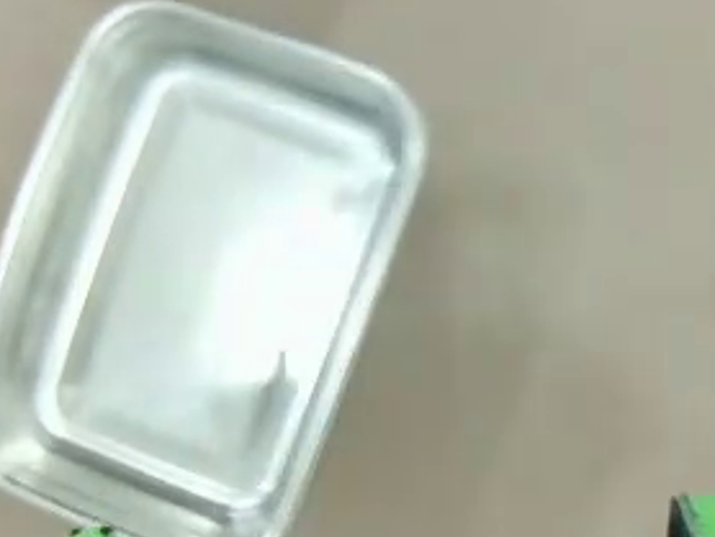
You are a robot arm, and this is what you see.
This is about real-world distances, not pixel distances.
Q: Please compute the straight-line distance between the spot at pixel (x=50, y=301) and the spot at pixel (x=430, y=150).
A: about 0.173 m
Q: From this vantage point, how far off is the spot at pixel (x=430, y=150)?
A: about 0.380 m
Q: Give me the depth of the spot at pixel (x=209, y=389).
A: about 0.379 m
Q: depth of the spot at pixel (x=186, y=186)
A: about 0.389 m
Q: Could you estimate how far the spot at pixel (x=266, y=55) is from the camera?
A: about 0.385 m
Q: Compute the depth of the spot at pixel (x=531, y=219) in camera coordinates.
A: about 0.374 m
